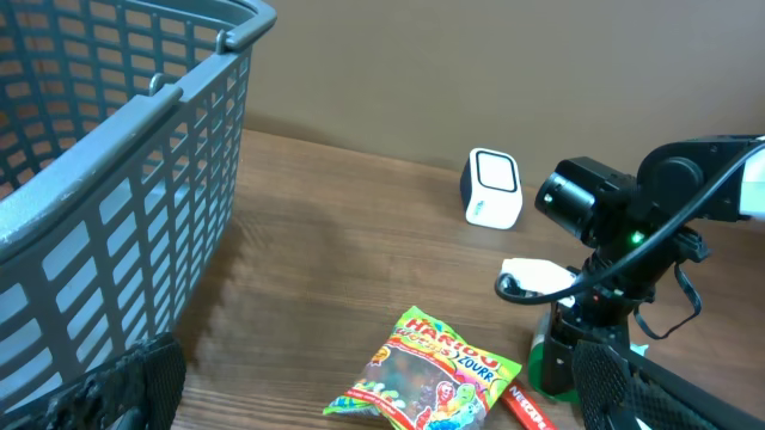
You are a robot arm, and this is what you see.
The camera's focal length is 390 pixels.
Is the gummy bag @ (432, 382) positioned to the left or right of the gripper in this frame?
Right, I think.
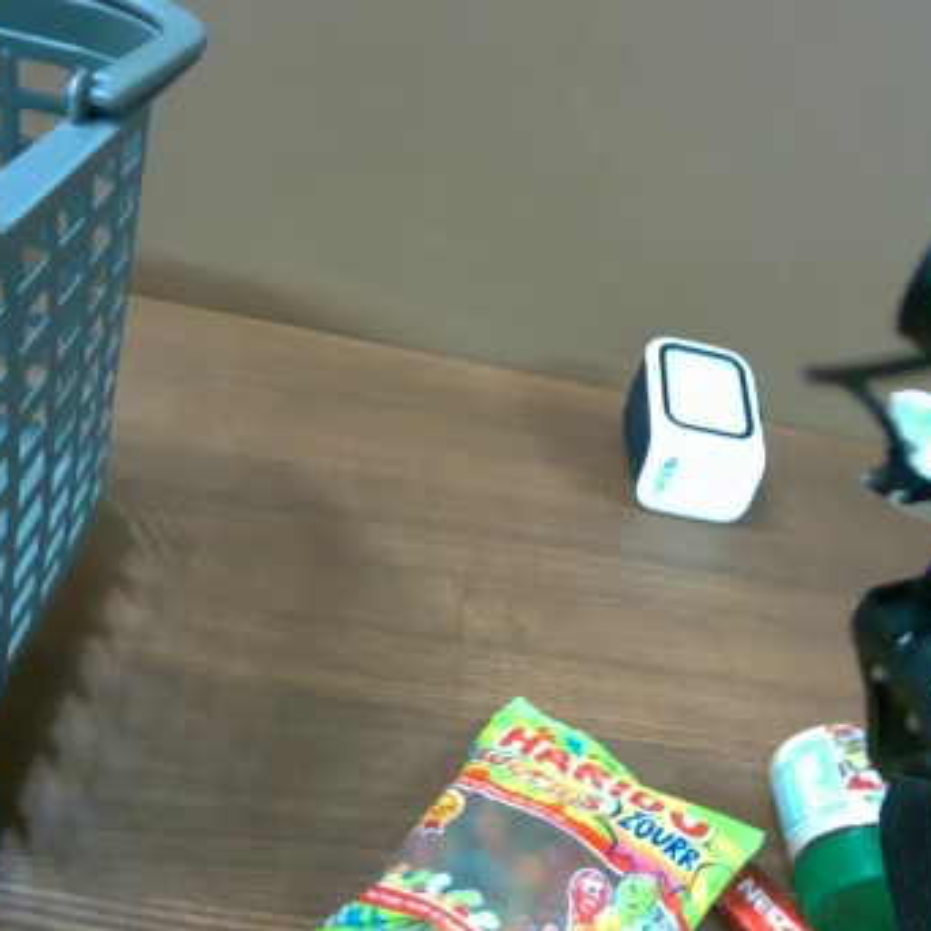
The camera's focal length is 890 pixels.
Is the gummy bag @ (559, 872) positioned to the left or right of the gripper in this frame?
Right, I think.
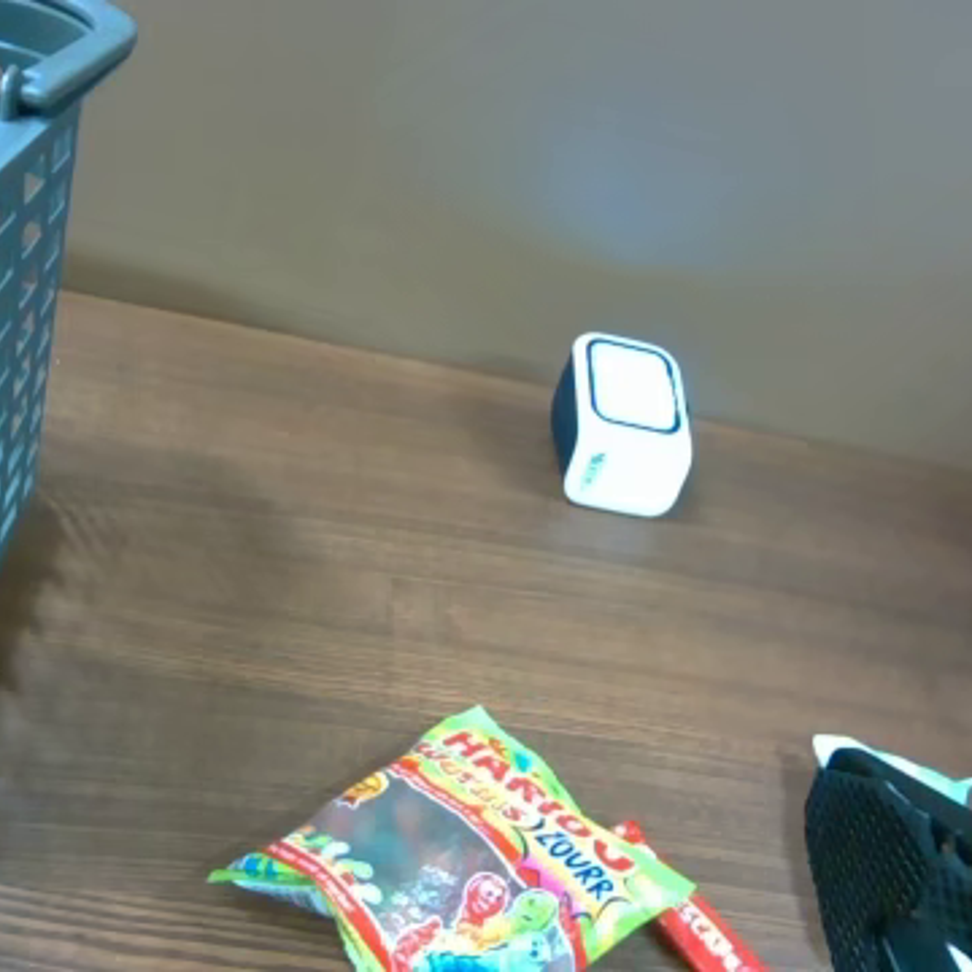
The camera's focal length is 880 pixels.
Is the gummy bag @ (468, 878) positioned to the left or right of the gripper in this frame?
Right, I think.
